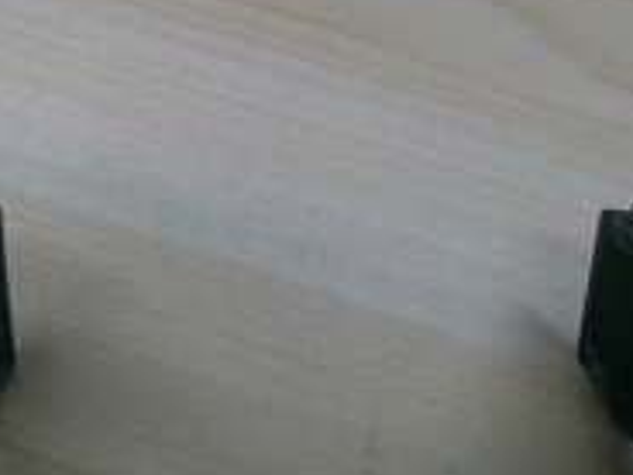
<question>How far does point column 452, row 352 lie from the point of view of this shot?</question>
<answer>10.7 centimeters</answer>
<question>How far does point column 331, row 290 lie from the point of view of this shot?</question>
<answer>10.9 centimeters</answer>
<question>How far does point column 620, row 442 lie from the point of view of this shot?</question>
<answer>10.4 centimeters</answer>
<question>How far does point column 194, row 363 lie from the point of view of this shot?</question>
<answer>10.3 centimeters</answer>
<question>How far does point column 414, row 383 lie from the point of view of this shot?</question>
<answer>10.5 centimeters</answer>
